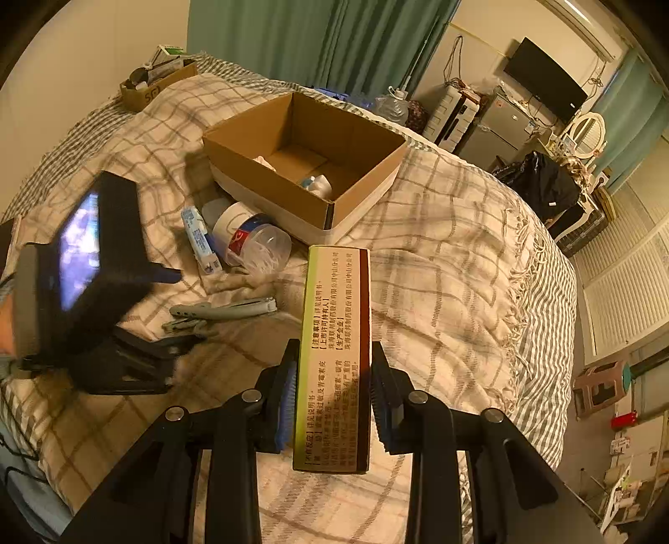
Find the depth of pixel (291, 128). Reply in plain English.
Approximately 404 mm.

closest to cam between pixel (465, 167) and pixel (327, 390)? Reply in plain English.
Pixel (327, 390) is closest.

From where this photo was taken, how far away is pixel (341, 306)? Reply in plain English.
About 113 mm from the camera.

